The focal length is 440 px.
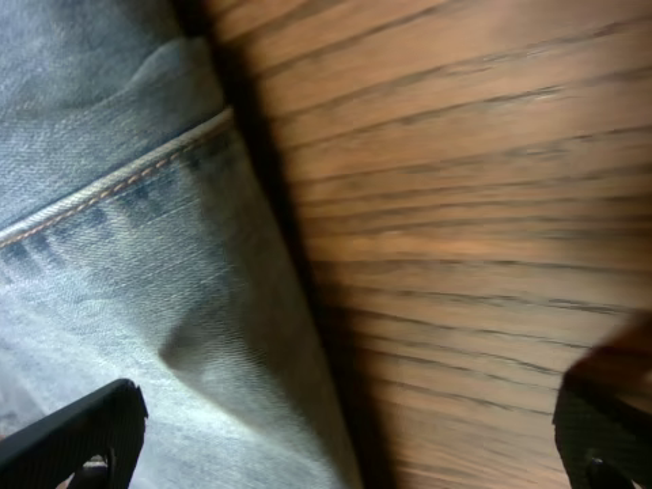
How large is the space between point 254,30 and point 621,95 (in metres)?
0.08

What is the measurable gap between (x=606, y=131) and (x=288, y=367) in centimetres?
8.7

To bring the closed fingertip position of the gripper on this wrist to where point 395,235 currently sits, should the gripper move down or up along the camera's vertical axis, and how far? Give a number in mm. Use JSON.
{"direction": "up", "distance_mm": 37}

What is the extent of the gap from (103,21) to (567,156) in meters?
0.09

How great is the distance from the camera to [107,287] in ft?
0.34

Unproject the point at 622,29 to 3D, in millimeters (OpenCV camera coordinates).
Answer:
(46, -33, 65)

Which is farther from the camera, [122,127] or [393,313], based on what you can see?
[393,313]

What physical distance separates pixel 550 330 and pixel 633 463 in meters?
0.03

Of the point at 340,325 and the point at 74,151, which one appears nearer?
the point at 74,151

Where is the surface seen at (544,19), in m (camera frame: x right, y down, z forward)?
(0.036, -0.037, 0.070)

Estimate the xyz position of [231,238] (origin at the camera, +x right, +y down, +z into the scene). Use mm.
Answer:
(-21, -1, 101)

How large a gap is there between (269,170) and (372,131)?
0.03 metres

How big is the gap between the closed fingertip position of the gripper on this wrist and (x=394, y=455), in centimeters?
5.4

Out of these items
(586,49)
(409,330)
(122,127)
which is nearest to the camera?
(586,49)

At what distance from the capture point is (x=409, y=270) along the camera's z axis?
10.5 centimetres

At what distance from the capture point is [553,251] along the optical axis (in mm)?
85

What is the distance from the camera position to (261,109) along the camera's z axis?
109 millimetres

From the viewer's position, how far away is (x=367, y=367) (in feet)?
0.41

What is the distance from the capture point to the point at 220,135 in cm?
9.8

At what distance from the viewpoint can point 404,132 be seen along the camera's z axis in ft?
0.30

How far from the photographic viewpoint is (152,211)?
0.316ft

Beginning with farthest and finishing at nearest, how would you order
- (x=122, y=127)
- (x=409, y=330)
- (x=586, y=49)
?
(x=409, y=330) → (x=122, y=127) → (x=586, y=49)

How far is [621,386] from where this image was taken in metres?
0.09

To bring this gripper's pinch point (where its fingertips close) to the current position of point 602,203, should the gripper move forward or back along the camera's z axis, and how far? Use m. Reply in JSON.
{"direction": "back", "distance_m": 0.019}

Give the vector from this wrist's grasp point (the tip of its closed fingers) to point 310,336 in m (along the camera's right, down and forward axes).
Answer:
(-0.009, -0.010, 0.026)

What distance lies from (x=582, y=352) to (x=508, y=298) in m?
0.02
